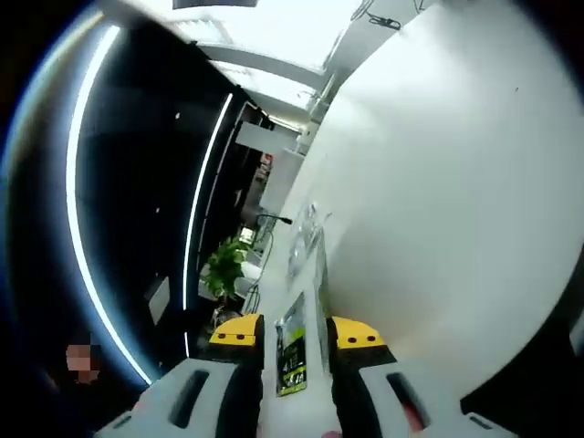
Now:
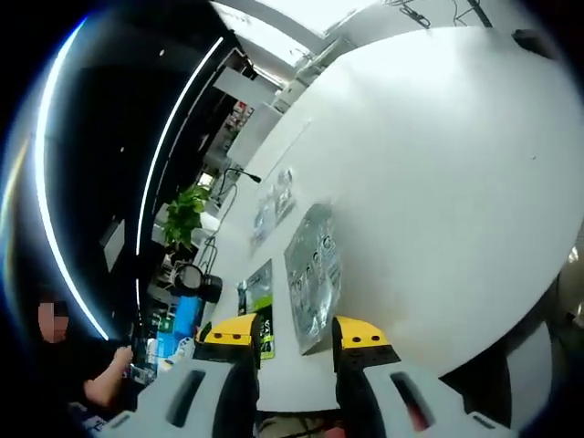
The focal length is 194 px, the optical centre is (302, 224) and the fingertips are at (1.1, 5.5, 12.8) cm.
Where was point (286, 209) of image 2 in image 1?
[313, 240]
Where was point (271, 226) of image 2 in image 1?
[302, 260]
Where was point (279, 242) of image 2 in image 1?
[309, 272]
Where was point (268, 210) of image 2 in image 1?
[299, 246]
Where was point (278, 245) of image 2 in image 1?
[308, 276]
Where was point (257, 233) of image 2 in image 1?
[291, 269]
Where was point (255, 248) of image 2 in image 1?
[291, 285]
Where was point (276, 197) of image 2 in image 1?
[305, 232]
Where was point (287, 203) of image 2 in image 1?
[314, 234]
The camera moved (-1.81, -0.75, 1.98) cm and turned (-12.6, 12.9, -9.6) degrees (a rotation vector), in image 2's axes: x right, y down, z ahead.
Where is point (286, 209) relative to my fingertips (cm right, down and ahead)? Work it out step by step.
Match in image 1: (313, 240)
Lens distortion: too large to triangulate
Depth ~ 25.3 cm
Right of the camera = (x - centre x) * depth / focal length = (286 - 302) * 25.3 / 194 = -2.1 cm
Down from the camera = (y - centre y) * depth / focal length = (209 - 224) * 25.3 / 194 = -2.0 cm
From the fingertips = (right, down, depth) - fingertips = (-2.1, -2.0, 25.3) - (1.1, 5.5, 12.8) = (-3.2, -7.5, 12.5) cm
Between the fingers? no
